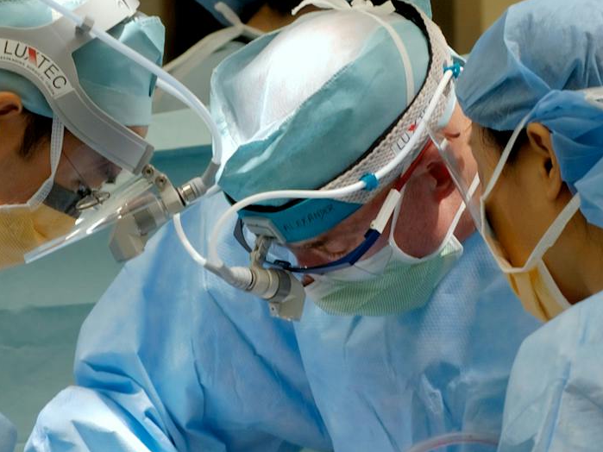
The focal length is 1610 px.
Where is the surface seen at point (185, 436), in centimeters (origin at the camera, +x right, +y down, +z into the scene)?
(-18, 33, 253)

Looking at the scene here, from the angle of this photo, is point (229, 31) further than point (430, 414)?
Yes

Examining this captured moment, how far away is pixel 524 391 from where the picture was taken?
156cm

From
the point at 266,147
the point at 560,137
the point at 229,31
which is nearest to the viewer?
the point at 560,137

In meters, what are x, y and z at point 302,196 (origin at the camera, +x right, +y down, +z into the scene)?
(0.00, -0.04, 2.01)

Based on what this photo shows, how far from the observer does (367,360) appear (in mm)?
2296

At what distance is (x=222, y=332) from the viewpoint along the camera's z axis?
8.18ft

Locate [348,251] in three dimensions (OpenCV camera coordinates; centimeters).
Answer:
(6, 3, 213)

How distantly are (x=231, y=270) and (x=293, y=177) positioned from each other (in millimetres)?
156

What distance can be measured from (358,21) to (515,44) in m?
0.44

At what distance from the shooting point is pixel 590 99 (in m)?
1.62

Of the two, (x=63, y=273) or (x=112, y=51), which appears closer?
(x=112, y=51)

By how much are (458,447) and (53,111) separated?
733 mm

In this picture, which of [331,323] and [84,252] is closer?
[331,323]

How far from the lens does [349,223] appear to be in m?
2.12

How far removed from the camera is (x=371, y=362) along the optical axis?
7.53 ft

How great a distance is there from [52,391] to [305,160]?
1.18m

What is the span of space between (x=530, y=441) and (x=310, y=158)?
0.61m

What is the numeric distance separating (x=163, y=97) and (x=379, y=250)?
3.25 feet

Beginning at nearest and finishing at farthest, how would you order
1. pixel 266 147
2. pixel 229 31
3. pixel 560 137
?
pixel 560 137 < pixel 266 147 < pixel 229 31

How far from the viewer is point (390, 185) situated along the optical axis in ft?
6.90

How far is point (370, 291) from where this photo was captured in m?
2.17

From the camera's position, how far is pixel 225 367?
249 cm
